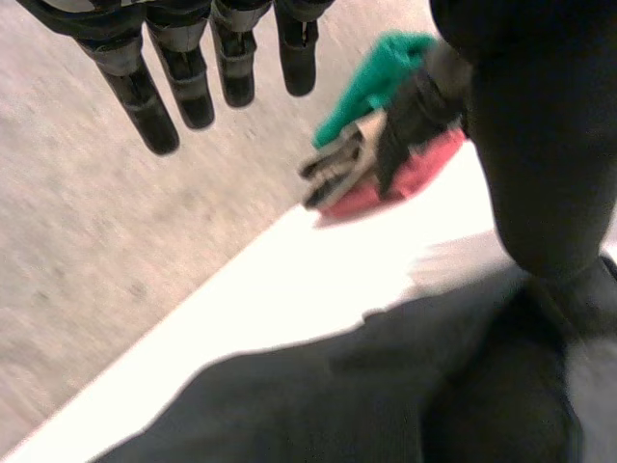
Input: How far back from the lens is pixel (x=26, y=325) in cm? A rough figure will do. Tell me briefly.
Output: Pixel (x=26, y=325) has a depth from the camera of 54 cm.
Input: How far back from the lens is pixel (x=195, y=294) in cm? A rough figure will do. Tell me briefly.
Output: Pixel (x=195, y=294) has a depth from the camera of 72 cm.
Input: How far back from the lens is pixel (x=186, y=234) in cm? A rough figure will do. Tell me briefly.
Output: Pixel (x=186, y=234) has a depth from the camera of 74 cm.
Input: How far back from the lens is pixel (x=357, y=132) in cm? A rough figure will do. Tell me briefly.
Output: Pixel (x=357, y=132) has a depth from the camera of 49 cm.
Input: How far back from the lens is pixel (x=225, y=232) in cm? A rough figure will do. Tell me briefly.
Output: Pixel (x=225, y=232) has a depth from the camera of 80 cm.
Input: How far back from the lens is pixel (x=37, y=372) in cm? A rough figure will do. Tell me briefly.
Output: Pixel (x=37, y=372) has a depth from the camera of 54 cm.
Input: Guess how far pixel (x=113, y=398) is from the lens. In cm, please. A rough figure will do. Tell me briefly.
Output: By my estimate, pixel (x=113, y=398) is 47 cm from the camera.
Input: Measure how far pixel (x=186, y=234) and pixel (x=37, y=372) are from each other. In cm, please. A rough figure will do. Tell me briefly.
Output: Going straight from pixel (x=186, y=234) to pixel (x=37, y=372) covers 32 cm.
